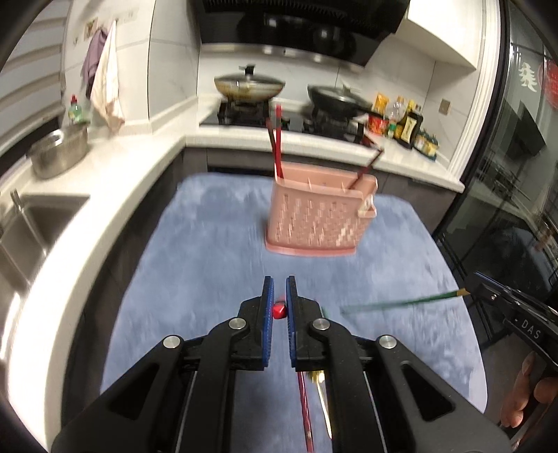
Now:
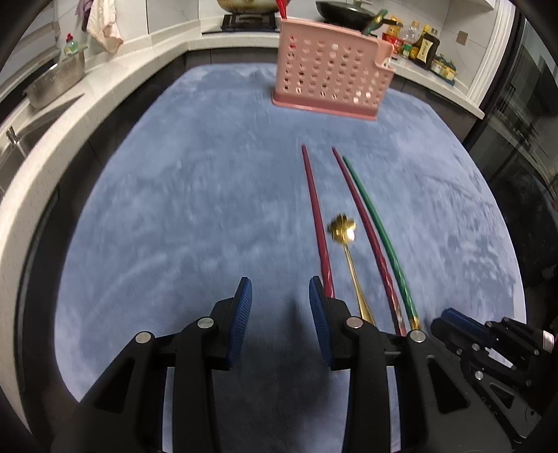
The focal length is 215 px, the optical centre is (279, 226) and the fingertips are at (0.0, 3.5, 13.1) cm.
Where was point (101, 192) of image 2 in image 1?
[127, 327]
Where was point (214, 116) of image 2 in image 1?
[216, 262]
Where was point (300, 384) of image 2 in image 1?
out of view
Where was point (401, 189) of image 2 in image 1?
[367, 328]
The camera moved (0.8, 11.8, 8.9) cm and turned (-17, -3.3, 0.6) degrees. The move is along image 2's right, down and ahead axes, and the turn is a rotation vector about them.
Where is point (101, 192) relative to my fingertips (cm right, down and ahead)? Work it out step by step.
Match in image 1: (127, 327)
Lens distortion: too large to triangulate
Depth by eye ≈ 19.7 cm
Right of the camera ≈ -22.3 cm
Down from the camera ≈ -4.2 cm
Offset = (right, down, depth) - fingertips = (-22.3, -4.2, 19.7) - (0.0, 3.5, 13.1) = (-22.3, -7.7, 6.6) cm
Would closing now pinch that exact spot? no
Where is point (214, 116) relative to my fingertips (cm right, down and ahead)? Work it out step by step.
Match in image 1: (216, 262)
Lens distortion: too large to triangulate
Depth by eye ≈ 27.9 cm
Right of the camera ≈ -9.6 cm
Down from the camera ≈ -16.3 cm
Offset = (right, down, depth) - fingertips = (-9.6, -16.3, 27.9) - (0.0, 3.5, 13.1) = (-9.6, -19.8, 14.8) cm
Would closing now pinch that exact spot? no
